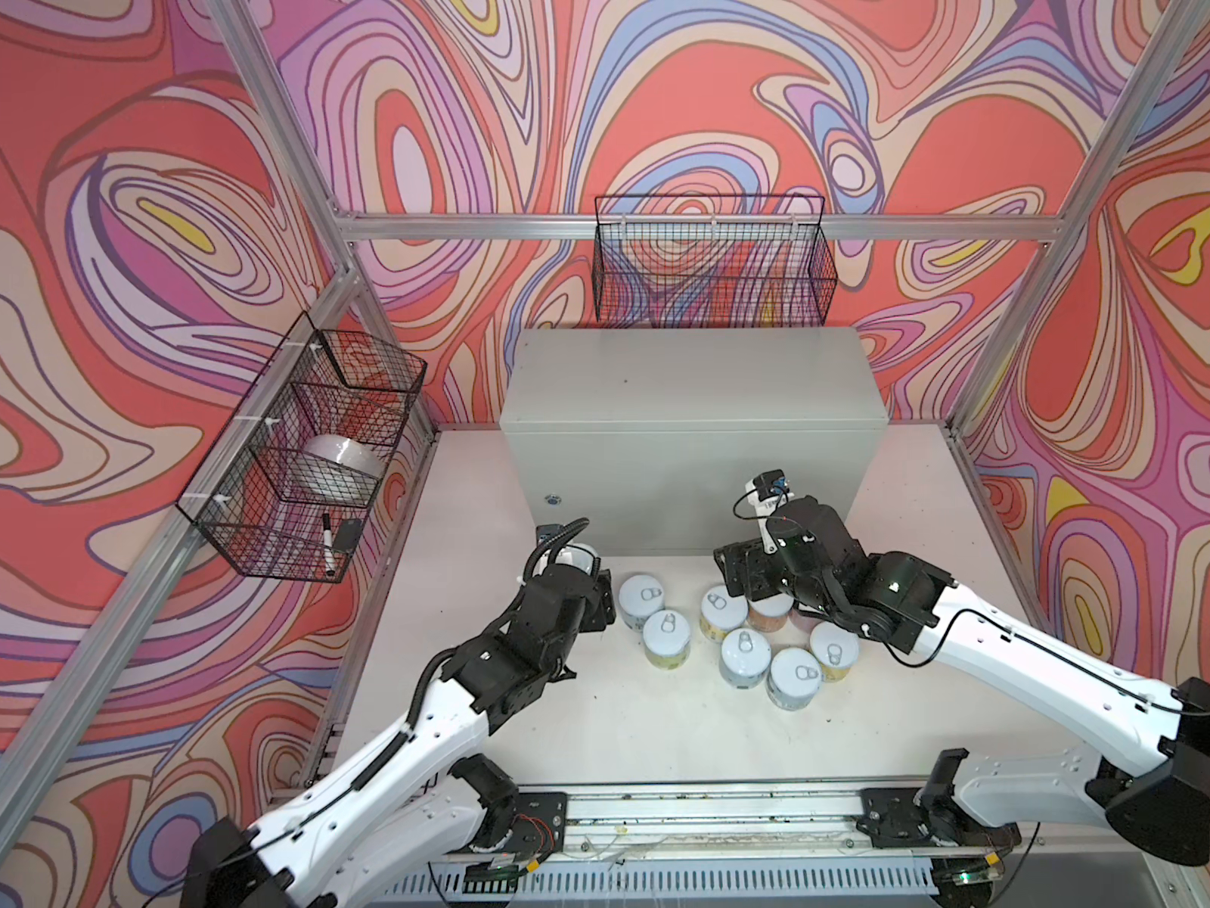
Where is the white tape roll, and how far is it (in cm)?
(338, 465), 71.3 cm
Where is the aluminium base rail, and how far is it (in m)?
(649, 845), 0.731 m
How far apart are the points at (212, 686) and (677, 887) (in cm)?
63.1
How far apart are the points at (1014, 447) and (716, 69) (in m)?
0.86
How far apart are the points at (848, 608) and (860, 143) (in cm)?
74.1
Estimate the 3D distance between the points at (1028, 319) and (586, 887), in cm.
118.5
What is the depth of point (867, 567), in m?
0.56
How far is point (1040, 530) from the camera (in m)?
1.01
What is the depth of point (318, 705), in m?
0.88
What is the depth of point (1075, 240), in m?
0.93
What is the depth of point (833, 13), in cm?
74.7
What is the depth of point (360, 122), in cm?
80.9
